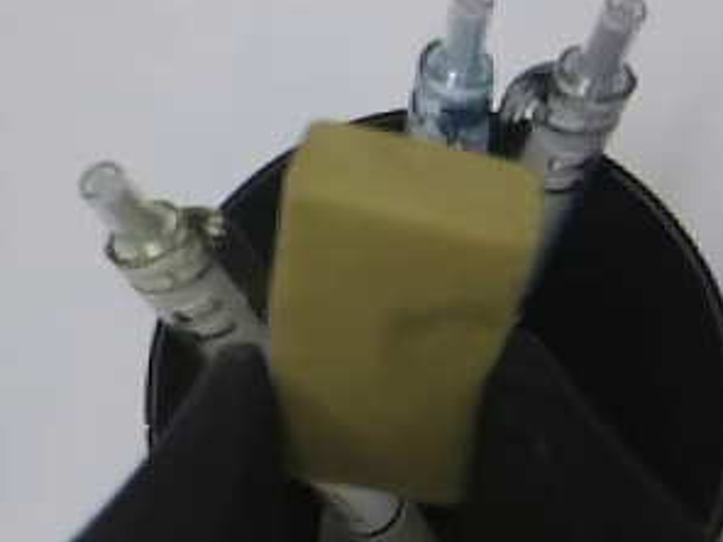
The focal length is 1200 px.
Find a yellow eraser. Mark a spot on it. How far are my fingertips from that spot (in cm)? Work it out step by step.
Where the fingertips would meet: pixel (382, 435), depth ≈ 12.1 cm
Yellow eraser: pixel (406, 235), depth ≈ 10.2 cm
Forward = object depth − fingertip depth = 10.2 − 12.1 = -1.9 cm
Right of the fingertips ≈ 0.2 cm
Down from the fingertips ≈ -2.1 cm
Straight-line distance = √(forward² + right² + down²) = √((-1.9)² + 0.2² + (-2.1)²) = 2.8 cm
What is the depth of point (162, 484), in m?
0.090
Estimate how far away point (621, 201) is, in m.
0.198
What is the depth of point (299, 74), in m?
0.290
